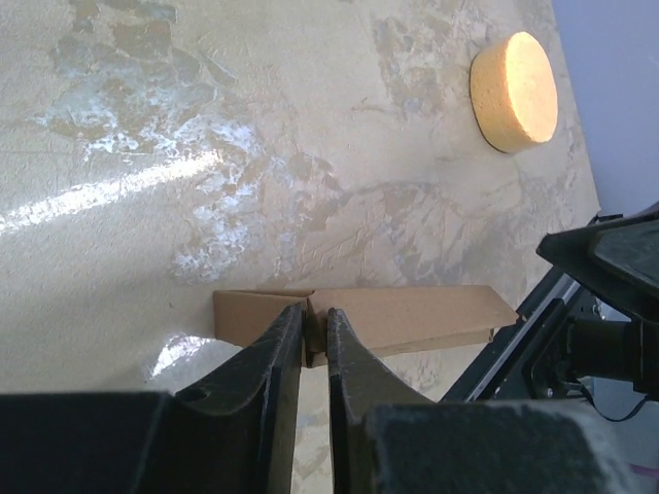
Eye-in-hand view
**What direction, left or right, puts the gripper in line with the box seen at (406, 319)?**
right

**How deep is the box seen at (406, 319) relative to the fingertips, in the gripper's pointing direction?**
1.4 centimetres

